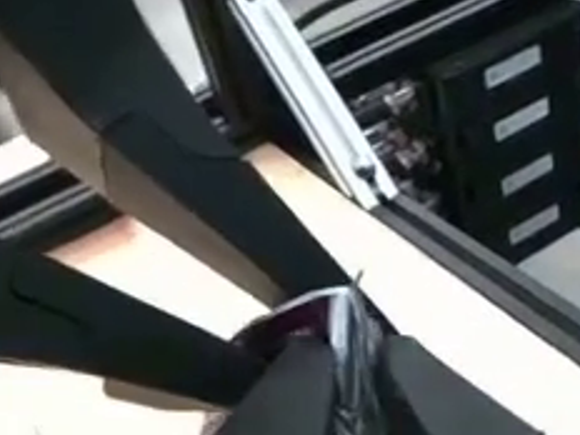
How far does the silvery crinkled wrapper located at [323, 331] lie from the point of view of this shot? roughly 108 mm
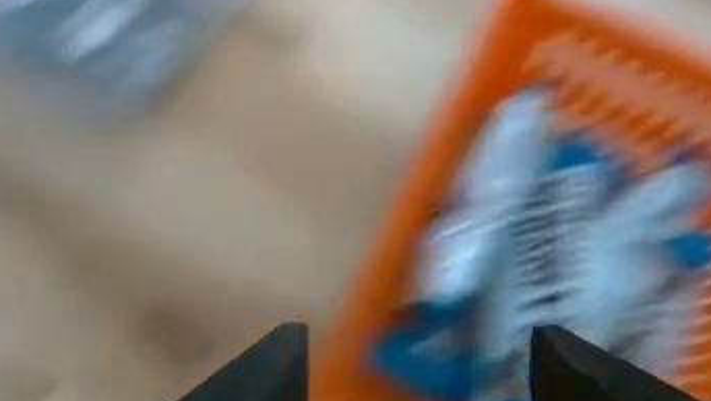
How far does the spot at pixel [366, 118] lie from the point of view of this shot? roughly 242 mm
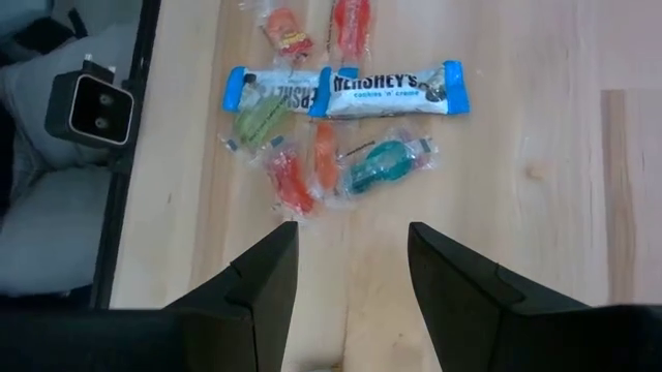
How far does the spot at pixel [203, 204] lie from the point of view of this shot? roughly 243 mm
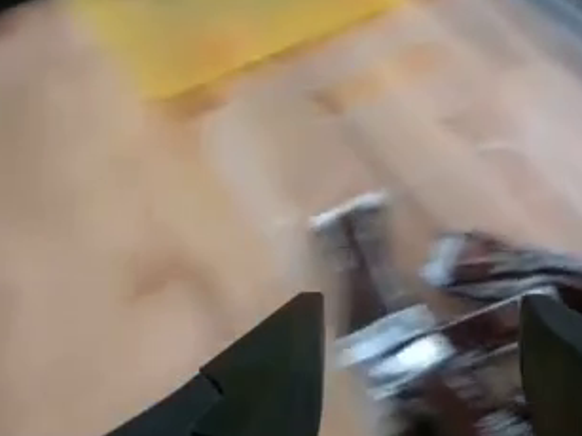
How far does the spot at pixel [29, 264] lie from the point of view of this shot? roughly 318 mm
